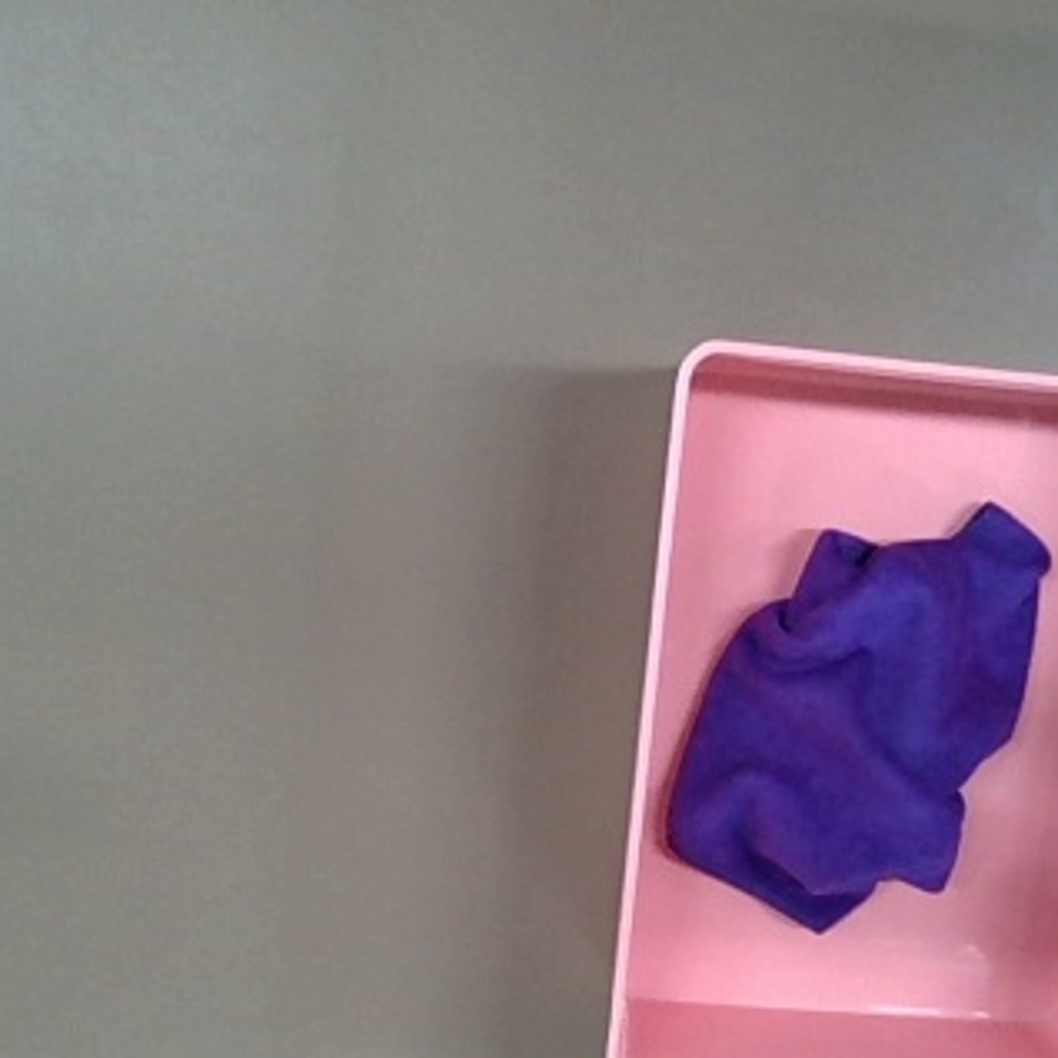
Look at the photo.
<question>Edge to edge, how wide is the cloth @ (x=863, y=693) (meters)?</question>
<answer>0.125</answer>
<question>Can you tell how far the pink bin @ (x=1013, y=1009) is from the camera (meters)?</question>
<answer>0.634</answer>
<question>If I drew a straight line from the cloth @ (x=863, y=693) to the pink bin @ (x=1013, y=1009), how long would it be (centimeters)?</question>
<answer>19.7</answer>
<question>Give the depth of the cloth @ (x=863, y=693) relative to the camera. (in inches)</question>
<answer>21.9</answer>
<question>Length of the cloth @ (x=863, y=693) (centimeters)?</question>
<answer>18.0</answer>
